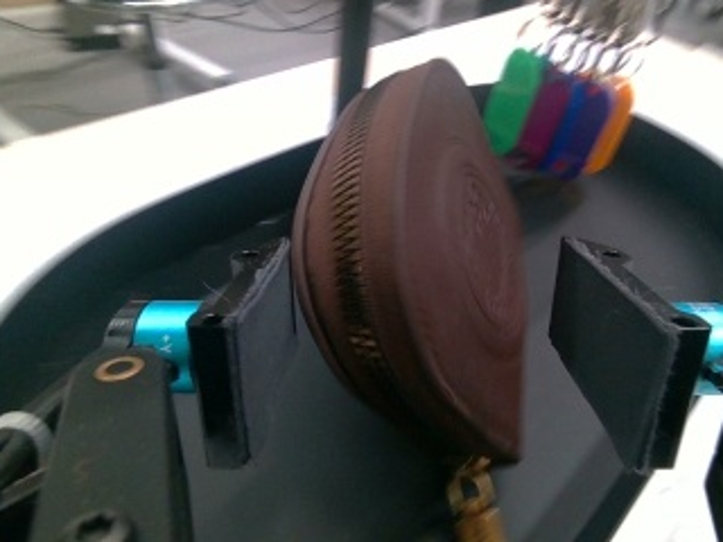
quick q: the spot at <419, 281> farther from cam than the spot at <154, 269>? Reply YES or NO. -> NO
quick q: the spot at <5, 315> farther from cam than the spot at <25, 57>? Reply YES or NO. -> NO
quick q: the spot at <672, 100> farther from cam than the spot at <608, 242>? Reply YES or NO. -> YES
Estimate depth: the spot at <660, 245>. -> roughly 21.4 centimetres
